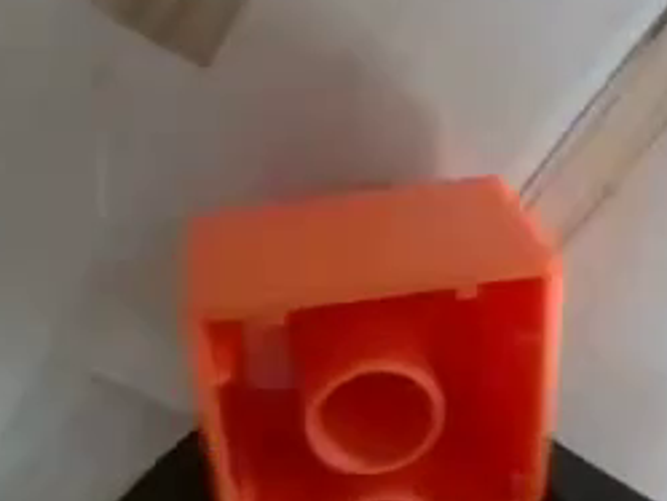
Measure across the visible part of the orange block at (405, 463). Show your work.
True span ≈ 3.1 cm
Opposite edges: (215, 488), (545, 445)
Span in pixels = √((545 - 215)² + (488 - 445)²) = 333 px
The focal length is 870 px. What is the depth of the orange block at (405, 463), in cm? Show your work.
Depth = focal length × true span / span in pixels = 870 × 3.1 / 333 = 8.1 cm
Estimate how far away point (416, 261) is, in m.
0.073
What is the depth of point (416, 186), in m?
0.086
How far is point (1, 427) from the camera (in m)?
0.099
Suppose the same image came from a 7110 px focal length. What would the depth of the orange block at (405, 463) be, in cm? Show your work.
Depth = focal length × true span / span in pixels = 7110 × 3.1 / 333 = 66.2 cm
